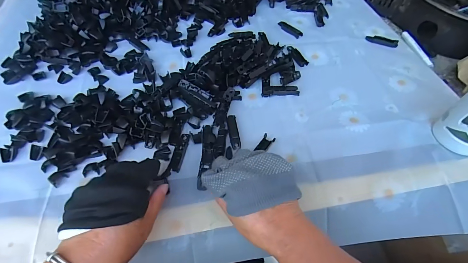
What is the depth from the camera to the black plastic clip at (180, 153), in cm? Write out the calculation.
Opposite edges: (186, 133), (173, 171)
Real size across the line of sight ≈ 5.9 cm
Size in pixels = √((186 − 173)² + (171 − 133)²) = 40 px
Focal length ≈ 260 px
Distance from the camera = focal length × real size ÷ size in pixels = 260 × 5.9 ÷ 40 = 38.4 cm
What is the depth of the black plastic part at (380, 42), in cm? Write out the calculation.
Opposite edges: (365, 37), (397, 44)
Real size across the line of sight ≈ 7.3 cm
Size in pixels = √((397 − 365)² + (44 − 37)²) = 33 px
Distance from the camera = focal length × real size ÷ size in pixels = 260 × 7.3 ÷ 33 = 57.5 cm
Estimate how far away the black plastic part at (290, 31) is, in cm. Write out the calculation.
Opposite edges: (278, 22), (301, 36)
Real size across the line of sight ≈ 6.1 cm
Size in pixels = √((301 − 278)² + (36 − 22)²) = 27 px
Distance from the camera = focal length × real size ÷ size in pixels = 260 × 6.1 ÷ 27 = 58.7 cm
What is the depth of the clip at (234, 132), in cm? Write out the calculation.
Opposite edges: (230, 115), (236, 149)
Real size across the line of sight ≈ 5.5 cm
Size in pixels = √((236 − 230)² + (149 − 115)²) = 35 px
Distance from the camera = focal length × real size ÷ size in pixels = 260 × 5.5 ÷ 35 = 40.9 cm
